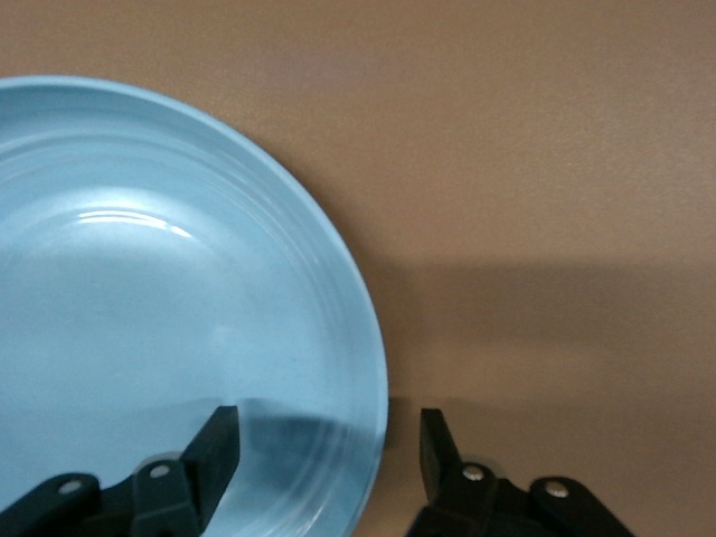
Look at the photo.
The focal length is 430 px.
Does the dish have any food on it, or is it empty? It looks empty.
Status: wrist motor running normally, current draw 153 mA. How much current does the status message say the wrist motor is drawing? The wrist motor is drawing 153 mA.
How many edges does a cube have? A cube has twelve edges.
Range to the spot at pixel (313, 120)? Its depth is about 5.9 inches.
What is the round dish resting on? The round dish is resting on a plain brown surface.
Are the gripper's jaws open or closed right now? They are open.
